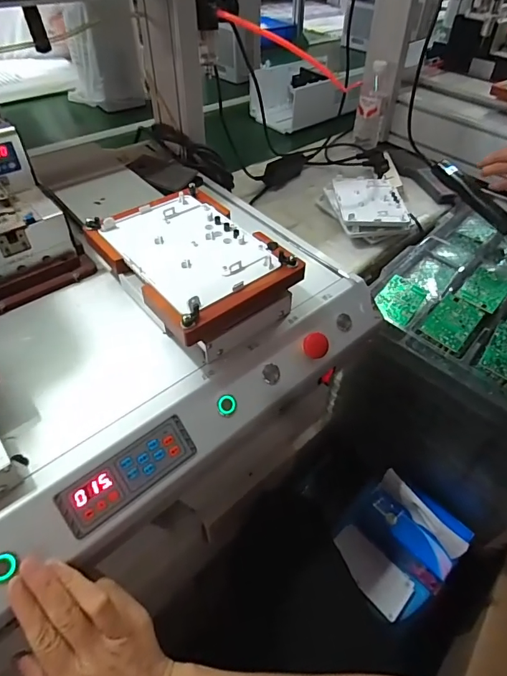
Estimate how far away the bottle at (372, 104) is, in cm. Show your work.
Edge pixels: (378, 60), (364, 149)
Physical size ≈ 23.0 cm
Size in pixels = √((378 − 364)² + (149 − 60)²) = 90 px
Focal length ≈ 420 px
Depth = focal length × physical size ÷ size in pixels = 420 × 23.0 ÷ 90 = 107.3 cm
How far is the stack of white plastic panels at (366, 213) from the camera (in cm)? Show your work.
Edge pixels: (322, 209), (408, 210)
Physical size ≈ 18.2 cm
Size in pixels = √((408 − 322)² + (210 − 209)²) = 86 px
Depth = focal length × physical size ÷ size in pixels = 420 × 18.2 ÷ 86 = 88.9 cm
